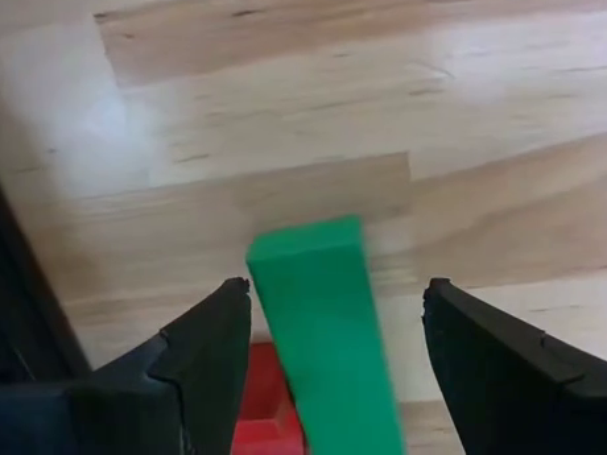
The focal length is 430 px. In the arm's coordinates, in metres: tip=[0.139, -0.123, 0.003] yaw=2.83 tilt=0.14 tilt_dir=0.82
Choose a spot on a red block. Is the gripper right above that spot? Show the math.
Red block: pixel (265, 401)
Spot straight below the gripper: (338, 293)
Gap right in the image ≈ -0.018 m
Gap up in the image ≈ -0.031 m
Image right, in the arm's axes = (cos(yaw), sin(yaw)) = (cos(2.83), sin(2.83)) = (-0.952, 0.307)
Image up, in the arm's axes = (-sin(yaw), cos(yaw)) = (-0.307, -0.952)
Move = gap right × image right + gap up × image up = -0.018 × (-0.952, 0.307) + (-0.031) × (-0.307, -0.952) = (0.027, 0.024) m
New position = tip + move = (0.139, -0.123) + (0.027, 0.024) = (0.166, -0.099) m
Distance to move = √(0.027² + 0.024²) = 0.036 m
Lined up (within 0.02 m)? 0.036 ≥ 0.02, so no
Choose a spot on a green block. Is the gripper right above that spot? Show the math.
Green block: pixel (321, 330)
Spot straight below the gripper: (338, 293)
Gap right in the image ≈ -0.004 m
Gap up in the image ≈ -0.012 m
Image right, in the arm's axes = (cos(yaw), sin(yaw)) = (cos(2.83), sin(2.83)) = (-0.952, 0.307)
Image up, in the arm's axes = (-sin(yaw), cos(yaw)) = (-0.307, -0.952)
Move = gap right × image right + gap up × image up = -0.004 × (-0.952, 0.307) + (-0.012) × (-0.307, -0.952) = (0.007, 0.010) m
New position = tip + move = (0.139, -0.123) + (0.007, 0.010) = (0.146, -0.113) m
Distance to move = √(0.007² + 0.010²) = 0.012 m
Lined up (within 0.02 m)? 0.012 < 0.02, so yes
